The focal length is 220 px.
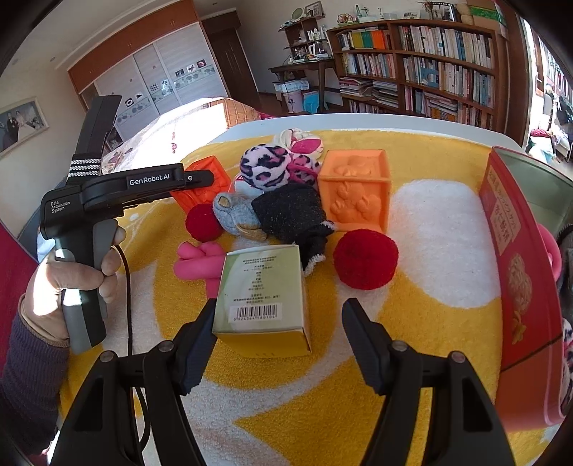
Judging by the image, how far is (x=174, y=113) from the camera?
1392 millimetres

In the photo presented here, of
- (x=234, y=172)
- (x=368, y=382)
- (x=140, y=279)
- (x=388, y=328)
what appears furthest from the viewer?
(x=234, y=172)

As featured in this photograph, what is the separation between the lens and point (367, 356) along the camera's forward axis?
75 mm

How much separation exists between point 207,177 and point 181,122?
4.215 feet

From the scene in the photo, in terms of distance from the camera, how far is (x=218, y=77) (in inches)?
109.40

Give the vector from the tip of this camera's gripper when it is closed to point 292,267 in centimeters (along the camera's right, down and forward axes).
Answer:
(0.4, -2.5, -1.9)

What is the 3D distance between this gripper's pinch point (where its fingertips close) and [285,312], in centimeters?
3.5

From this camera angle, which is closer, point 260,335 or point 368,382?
point 368,382

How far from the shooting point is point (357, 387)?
9.8cm

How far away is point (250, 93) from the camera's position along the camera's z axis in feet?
14.129

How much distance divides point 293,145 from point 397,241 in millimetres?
174

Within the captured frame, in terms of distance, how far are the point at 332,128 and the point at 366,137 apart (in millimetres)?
109

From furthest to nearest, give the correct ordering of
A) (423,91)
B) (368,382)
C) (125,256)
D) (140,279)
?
(423,91), (125,256), (140,279), (368,382)

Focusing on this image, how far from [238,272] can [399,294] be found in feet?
0.342

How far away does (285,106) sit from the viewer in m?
2.710

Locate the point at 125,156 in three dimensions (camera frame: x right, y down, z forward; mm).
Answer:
(-1124, -634, 1191)

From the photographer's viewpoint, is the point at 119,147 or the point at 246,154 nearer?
the point at 246,154

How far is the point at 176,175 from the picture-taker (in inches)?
6.10

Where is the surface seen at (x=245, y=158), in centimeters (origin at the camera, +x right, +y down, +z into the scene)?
(-2.9, -6.9, 16.6)

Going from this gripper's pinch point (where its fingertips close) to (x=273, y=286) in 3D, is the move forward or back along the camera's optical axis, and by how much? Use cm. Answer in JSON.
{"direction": "back", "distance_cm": 2.4}

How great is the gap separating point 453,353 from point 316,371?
0.251 ft

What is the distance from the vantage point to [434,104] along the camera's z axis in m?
1.001

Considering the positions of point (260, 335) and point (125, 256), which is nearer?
point (260, 335)

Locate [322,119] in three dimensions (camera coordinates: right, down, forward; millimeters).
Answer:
(93, -285, 438)

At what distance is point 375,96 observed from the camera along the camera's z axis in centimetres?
146.7

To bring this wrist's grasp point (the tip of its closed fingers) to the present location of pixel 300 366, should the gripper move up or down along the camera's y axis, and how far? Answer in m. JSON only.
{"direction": "down", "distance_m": 0.035}

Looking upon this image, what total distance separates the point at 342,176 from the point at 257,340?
0.121 meters
